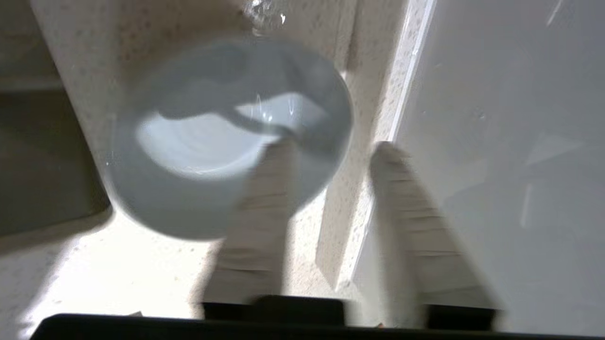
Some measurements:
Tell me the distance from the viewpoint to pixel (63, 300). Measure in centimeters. Maybe 21.3cm.
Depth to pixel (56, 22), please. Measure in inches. It's roughly 5.4in from the lens.
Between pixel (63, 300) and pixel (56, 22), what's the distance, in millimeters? My estimate is 186mm.
